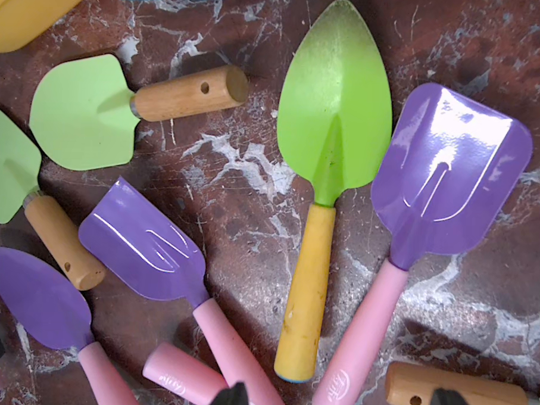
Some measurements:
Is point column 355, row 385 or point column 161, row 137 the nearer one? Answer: point column 355, row 385
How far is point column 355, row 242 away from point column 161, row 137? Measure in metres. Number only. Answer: 0.154
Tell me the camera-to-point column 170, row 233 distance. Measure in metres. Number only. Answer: 0.300
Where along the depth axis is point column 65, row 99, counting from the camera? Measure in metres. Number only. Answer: 0.326
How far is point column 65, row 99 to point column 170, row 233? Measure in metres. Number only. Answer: 0.127
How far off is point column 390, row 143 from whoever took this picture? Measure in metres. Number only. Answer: 0.226
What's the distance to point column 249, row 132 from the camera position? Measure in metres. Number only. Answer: 0.273
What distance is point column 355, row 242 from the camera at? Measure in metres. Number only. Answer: 0.258
